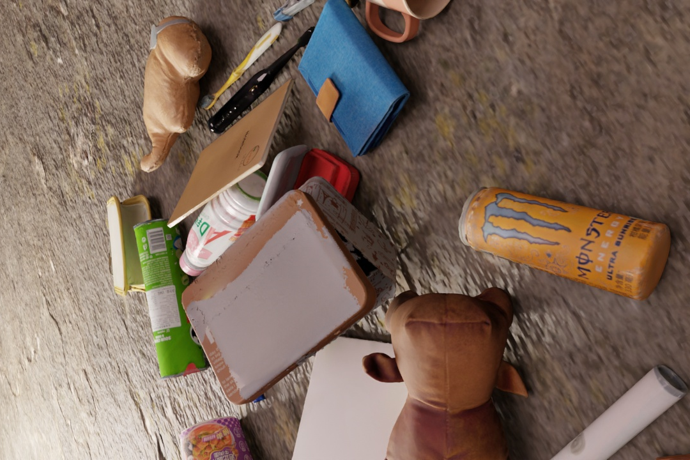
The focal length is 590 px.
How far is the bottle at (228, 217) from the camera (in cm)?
79.2
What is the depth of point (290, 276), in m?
0.490
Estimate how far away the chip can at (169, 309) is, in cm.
88.6
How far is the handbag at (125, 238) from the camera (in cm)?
100.6
